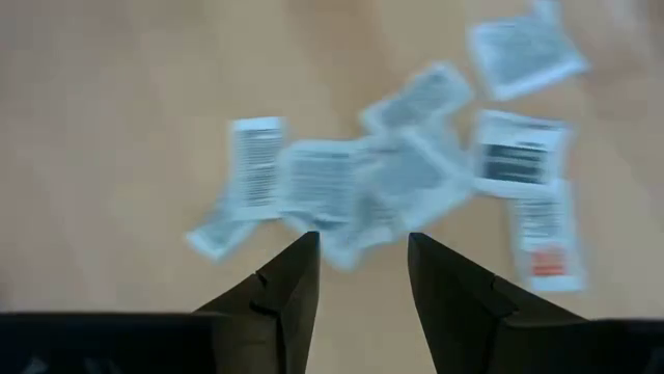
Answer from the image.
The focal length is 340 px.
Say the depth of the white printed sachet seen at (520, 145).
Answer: The camera is 7.3 in from the white printed sachet seen at (520, 145).
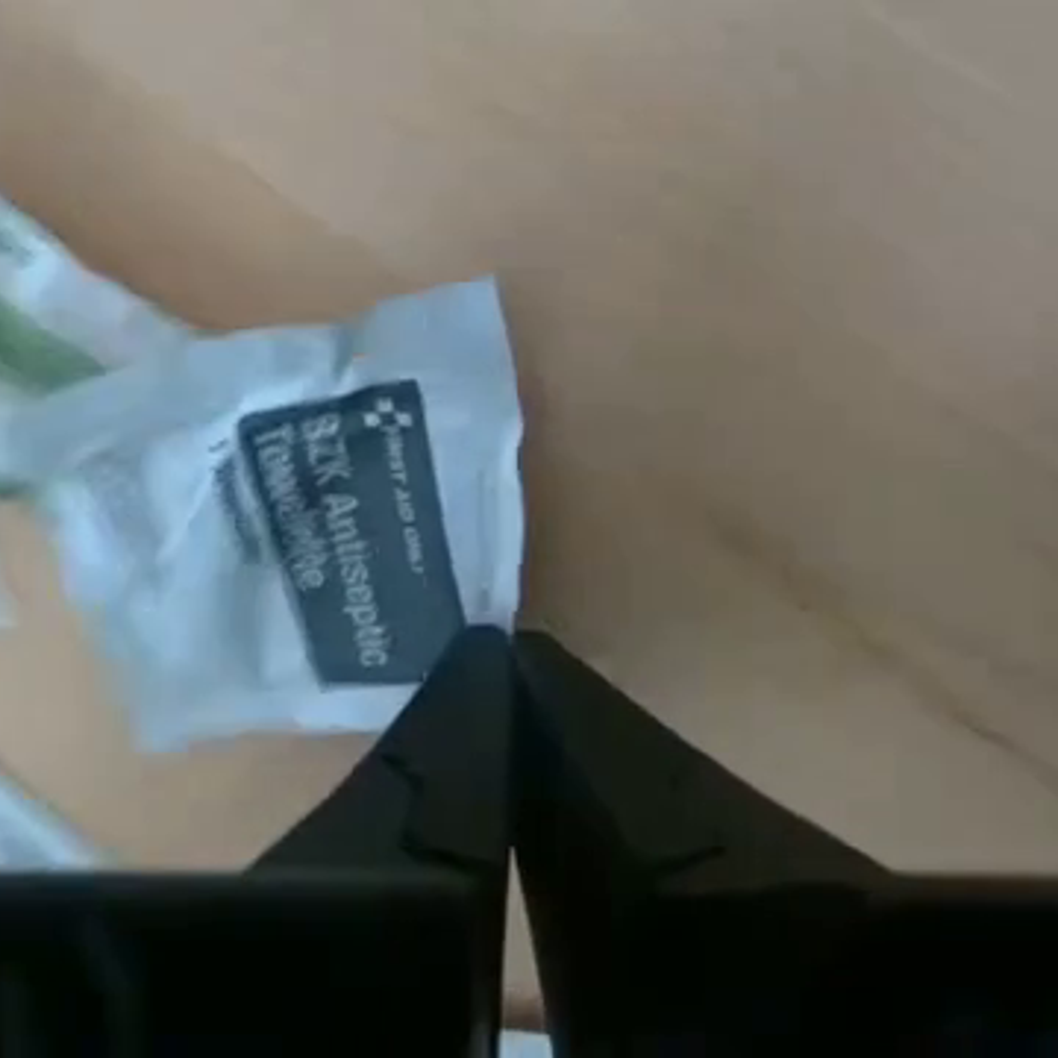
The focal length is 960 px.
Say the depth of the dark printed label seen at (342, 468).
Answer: The camera is 4.1 in from the dark printed label seen at (342, 468).
